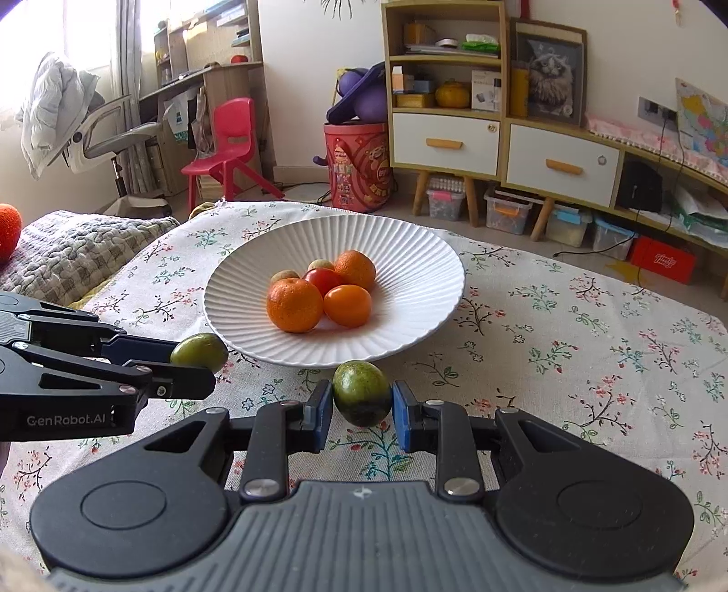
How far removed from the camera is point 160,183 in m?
1.71

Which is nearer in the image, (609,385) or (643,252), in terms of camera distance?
(609,385)

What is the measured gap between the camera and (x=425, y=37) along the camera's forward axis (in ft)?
2.89

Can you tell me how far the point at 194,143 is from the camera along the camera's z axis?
4.611 ft

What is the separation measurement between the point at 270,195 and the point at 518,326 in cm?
147.3

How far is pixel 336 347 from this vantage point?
0.22 m

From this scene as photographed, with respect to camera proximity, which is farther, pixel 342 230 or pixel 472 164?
pixel 472 164

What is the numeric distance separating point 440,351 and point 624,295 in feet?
0.80

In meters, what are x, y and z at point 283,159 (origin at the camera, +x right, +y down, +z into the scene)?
(-0.408, -0.781, 1.610)

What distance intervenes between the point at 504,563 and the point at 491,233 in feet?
3.85

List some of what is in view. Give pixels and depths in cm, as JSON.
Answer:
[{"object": "green round fruit", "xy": [199, 349], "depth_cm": 17.1}]

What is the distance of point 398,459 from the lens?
0.584 feet

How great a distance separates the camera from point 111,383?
0.334ft

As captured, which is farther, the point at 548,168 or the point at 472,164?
the point at 472,164

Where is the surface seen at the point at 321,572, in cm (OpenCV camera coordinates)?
(-0.6, 3.7, 3.7)

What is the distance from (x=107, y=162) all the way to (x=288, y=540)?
1958 millimetres

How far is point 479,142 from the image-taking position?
0.92 m

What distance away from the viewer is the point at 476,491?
5.4 centimetres
